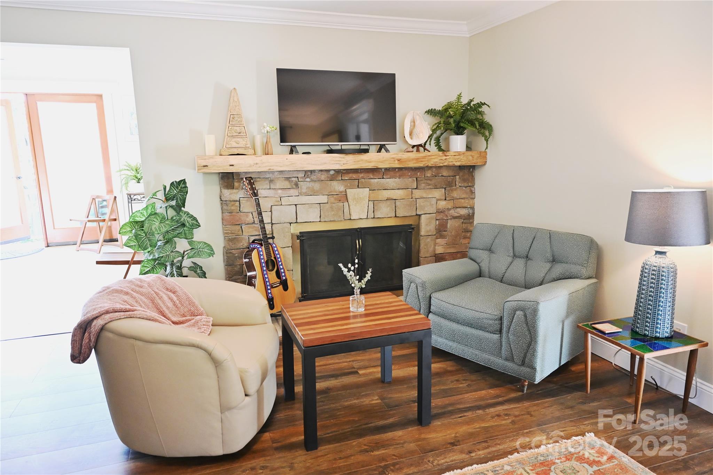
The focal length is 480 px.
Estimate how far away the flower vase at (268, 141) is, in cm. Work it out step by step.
Endpoints: (270, 124), (265, 154)
True span ≈ 23.5 cm
Span in the image = √((270 − 265)² + (154 − 124)²) = 30 px
Depth = focal length × true span / span in the image = 480 × 23.5 / 30 = 376.0 cm
